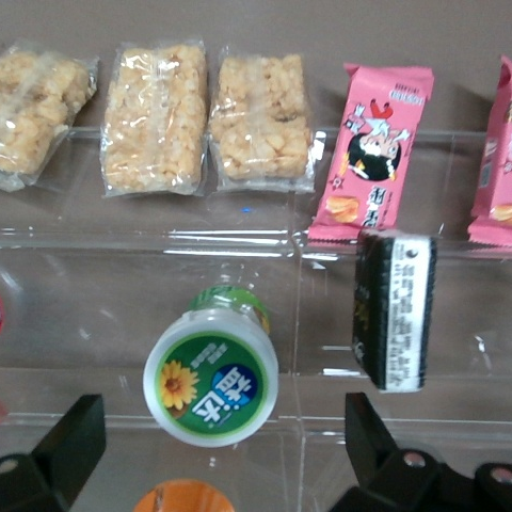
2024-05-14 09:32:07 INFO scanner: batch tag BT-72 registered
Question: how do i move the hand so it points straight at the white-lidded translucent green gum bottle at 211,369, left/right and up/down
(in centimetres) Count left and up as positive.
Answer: [0.8, 0.6]

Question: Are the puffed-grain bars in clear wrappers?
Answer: Yes, they are wrapped in clear plastic.

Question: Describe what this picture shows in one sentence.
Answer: Black gripper fingers reach over a clear plastic tray holding wrapped puffed-grain bars, pink snack packets, a small dark box and a tub with a white lid.

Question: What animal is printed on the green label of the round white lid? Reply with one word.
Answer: Flower

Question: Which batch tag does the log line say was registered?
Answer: Batch tag BT-72

